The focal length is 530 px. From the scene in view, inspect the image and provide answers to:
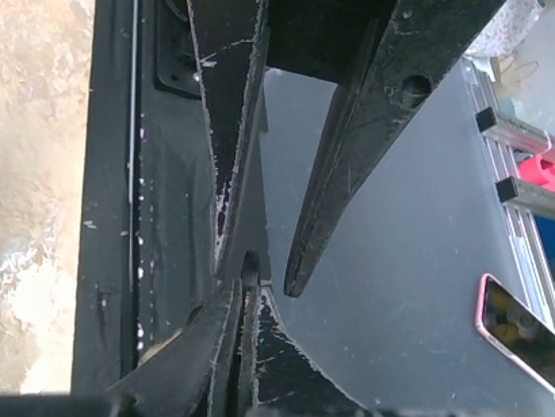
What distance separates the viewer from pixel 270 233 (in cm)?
44.5

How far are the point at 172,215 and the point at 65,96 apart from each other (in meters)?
0.118

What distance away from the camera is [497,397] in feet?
1.805

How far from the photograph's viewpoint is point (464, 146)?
71.8cm

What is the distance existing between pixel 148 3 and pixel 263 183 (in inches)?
7.47

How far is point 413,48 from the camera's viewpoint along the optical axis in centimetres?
12.3

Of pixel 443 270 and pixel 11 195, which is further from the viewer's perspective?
pixel 443 270

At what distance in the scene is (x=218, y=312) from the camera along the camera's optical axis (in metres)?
0.117

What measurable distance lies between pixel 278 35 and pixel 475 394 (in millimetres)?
483

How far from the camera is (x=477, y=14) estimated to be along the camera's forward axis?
0.113 metres

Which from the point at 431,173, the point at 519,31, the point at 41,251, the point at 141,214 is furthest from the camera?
the point at 519,31

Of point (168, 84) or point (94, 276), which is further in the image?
point (168, 84)

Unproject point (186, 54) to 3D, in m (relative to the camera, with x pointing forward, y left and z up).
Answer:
(0.455, 0.079, 0.133)

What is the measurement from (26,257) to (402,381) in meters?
0.331

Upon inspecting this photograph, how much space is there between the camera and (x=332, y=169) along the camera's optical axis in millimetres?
147

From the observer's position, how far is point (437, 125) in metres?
0.692

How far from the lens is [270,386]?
0.078 m

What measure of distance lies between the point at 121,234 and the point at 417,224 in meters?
0.337

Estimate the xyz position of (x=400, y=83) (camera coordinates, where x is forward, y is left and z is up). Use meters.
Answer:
(0.131, -0.030, 0.031)

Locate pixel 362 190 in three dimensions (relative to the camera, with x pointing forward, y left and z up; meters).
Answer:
(0.544, -0.087, 0.019)

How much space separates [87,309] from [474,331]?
0.414 metres

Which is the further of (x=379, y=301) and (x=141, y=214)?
(x=379, y=301)

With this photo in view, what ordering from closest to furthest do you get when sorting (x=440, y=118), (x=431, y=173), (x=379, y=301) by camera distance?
(x=379, y=301) < (x=431, y=173) < (x=440, y=118)
